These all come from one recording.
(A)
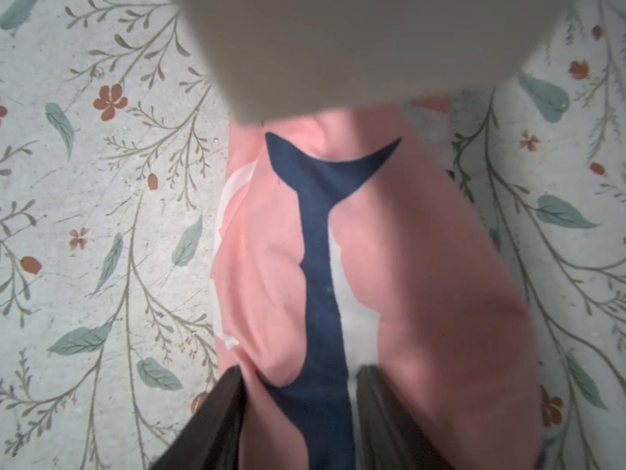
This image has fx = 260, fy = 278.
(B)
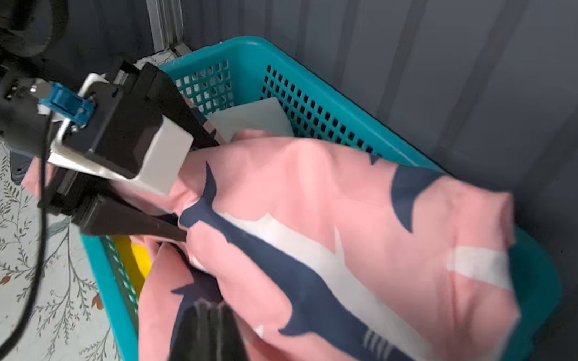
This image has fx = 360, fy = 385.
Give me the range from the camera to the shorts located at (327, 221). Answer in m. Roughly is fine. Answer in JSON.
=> {"value_m": 0.21}
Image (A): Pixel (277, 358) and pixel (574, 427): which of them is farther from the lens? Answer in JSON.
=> {"value": "pixel (574, 427)"}
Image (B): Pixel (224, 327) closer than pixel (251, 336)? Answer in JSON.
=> {"value": true}
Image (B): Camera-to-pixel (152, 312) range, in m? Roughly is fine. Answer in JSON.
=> {"value_m": 0.21}
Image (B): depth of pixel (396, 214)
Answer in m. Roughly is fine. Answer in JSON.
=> {"value_m": 0.21}
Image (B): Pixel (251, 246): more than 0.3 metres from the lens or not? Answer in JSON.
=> {"value": false}
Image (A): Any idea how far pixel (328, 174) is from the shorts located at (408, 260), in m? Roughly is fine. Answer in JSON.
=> {"value_m": 0.04}
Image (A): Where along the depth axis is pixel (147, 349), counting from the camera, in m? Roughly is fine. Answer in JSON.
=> {"value_m": 0.14}
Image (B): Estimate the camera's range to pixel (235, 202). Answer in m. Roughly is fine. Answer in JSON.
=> {"value_m": 0.21}
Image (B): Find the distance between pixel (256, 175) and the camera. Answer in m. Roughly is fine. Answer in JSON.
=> {"value_m": 0.22}
